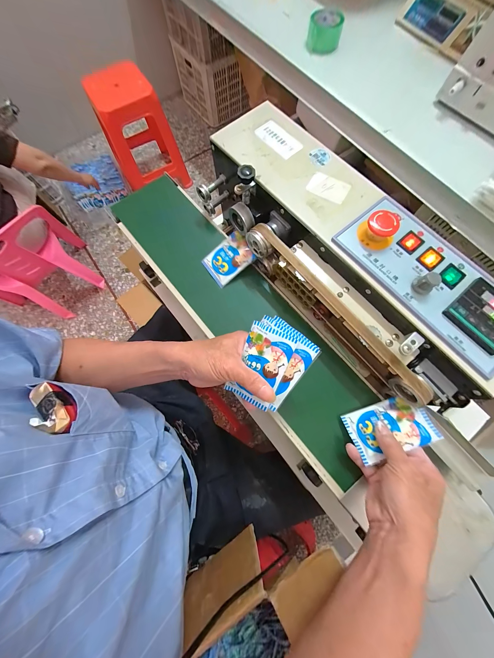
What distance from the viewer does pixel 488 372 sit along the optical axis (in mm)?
265

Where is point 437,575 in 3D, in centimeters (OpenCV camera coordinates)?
(25.0, 32.4, 29.8)

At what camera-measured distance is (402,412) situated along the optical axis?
1.048 ft

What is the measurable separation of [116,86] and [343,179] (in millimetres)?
1414

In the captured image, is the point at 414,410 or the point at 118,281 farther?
the point at 118,281

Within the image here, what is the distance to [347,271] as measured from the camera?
33.8cm

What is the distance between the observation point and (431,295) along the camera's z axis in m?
0.295

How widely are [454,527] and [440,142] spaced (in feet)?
3.249

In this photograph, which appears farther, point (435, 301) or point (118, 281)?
point (118, 281)

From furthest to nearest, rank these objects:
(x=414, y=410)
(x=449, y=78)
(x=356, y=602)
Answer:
(x=449, y=78)
(x=414, y=410)
(x=356, y=602)

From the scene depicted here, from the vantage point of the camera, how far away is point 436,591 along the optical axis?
0.978 feet

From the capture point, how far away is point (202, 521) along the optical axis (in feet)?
1.348

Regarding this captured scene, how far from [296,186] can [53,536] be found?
1.506ft

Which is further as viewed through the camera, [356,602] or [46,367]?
[46,367]

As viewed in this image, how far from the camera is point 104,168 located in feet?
4.827

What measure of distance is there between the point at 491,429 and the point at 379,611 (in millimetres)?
1280

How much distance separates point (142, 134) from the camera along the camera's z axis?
1500 mm

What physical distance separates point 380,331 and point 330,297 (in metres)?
0.082

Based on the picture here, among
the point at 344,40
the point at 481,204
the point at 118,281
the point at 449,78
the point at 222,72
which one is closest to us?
the point at 481,204

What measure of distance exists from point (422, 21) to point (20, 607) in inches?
63.80

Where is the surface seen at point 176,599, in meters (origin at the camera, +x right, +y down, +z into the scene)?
(-0.067, 0.255, 0.214)

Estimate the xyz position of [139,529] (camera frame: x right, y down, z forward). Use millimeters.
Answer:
(-106, 196, 222)

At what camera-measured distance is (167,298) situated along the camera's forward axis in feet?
1.988
